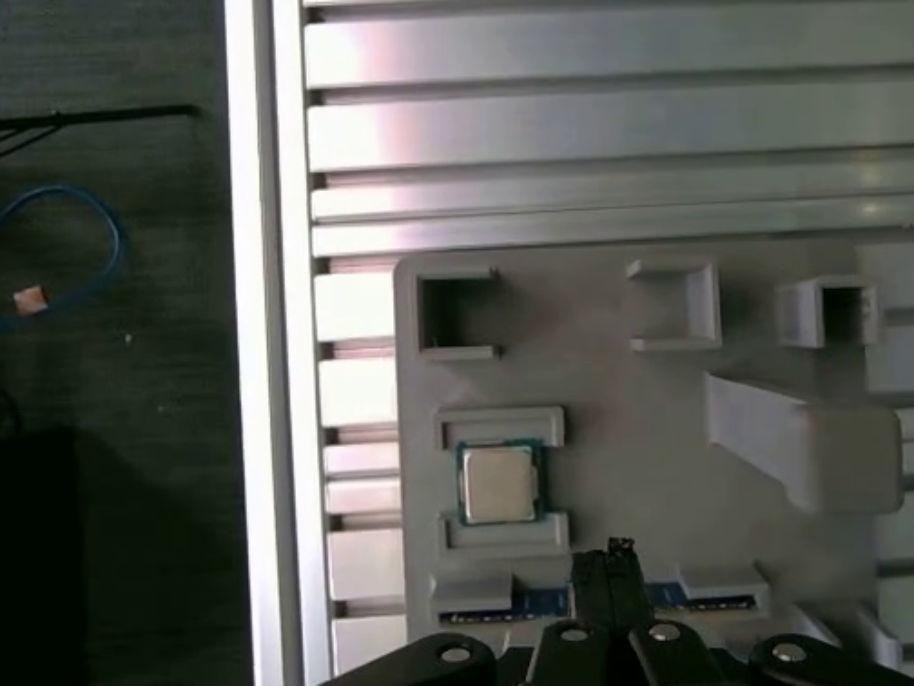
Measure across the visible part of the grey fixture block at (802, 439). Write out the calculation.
Physical size ≈ 2.9 cm
Endpoints: (791, 501), (810, 402)
Size in pixels = √((810 - 791)² + (501 - 402)²) = 101 px
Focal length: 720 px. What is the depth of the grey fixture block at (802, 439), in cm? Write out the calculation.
Depth = focal length × physical size / size in pixels = 720 × 2.9 / 101 = 20.7 cm
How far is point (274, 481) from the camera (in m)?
0.33
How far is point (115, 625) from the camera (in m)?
1.15
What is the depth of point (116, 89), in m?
1.19
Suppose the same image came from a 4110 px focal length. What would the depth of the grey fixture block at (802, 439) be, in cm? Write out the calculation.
Depth = focal length × physical size / size in pixels = 4110 × 2.9 / 101 = 118.0 cm
